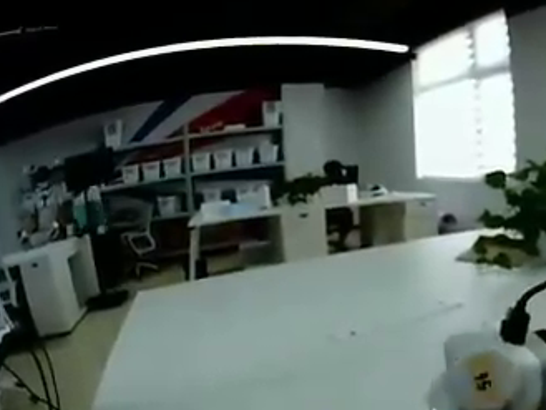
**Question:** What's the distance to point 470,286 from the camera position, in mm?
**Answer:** 737

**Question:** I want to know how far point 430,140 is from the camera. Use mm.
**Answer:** 4232

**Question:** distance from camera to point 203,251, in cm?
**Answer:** 490.9

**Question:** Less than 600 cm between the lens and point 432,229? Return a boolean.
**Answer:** True

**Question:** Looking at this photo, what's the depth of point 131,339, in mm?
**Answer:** 720

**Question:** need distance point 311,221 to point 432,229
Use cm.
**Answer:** 120.4

